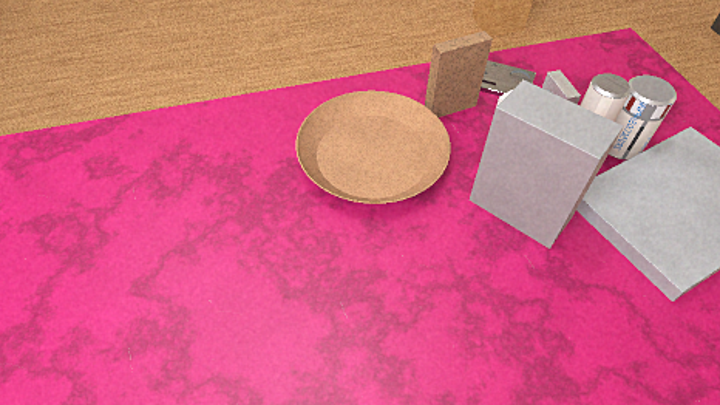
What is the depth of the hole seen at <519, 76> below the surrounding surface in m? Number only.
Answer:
0.005
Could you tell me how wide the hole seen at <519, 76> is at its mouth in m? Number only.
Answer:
0.036
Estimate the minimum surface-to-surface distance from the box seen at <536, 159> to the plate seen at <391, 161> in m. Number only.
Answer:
0.048
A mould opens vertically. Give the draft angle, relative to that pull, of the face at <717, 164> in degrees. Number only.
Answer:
90
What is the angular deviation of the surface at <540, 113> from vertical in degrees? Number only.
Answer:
90
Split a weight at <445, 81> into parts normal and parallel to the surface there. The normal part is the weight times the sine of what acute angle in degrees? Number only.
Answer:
0
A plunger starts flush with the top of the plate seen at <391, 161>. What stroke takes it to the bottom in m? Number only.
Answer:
0.029
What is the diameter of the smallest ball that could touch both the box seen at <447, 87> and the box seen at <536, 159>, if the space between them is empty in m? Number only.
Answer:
0.142
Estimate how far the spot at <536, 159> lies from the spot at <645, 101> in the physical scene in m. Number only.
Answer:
0.228
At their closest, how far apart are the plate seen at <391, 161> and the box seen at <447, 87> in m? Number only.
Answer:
0.010
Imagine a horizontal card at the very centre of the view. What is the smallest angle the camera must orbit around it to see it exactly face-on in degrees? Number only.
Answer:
37
